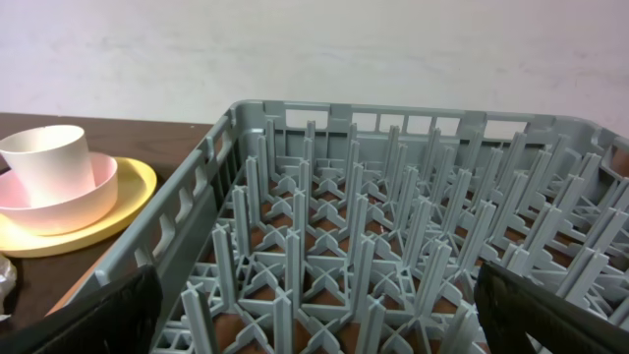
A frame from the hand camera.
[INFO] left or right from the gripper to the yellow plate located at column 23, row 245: Left.
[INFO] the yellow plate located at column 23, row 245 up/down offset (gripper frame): 12.3 centimetres down.
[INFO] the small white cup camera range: 31.5 centimetres.
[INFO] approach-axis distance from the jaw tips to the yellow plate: 18.3 centimetres.
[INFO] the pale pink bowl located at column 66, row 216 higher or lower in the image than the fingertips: Higher.
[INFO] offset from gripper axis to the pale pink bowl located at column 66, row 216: 25.1 centimetres left and 10.1 centimetres down.
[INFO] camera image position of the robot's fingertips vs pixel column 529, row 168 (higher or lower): Lower.
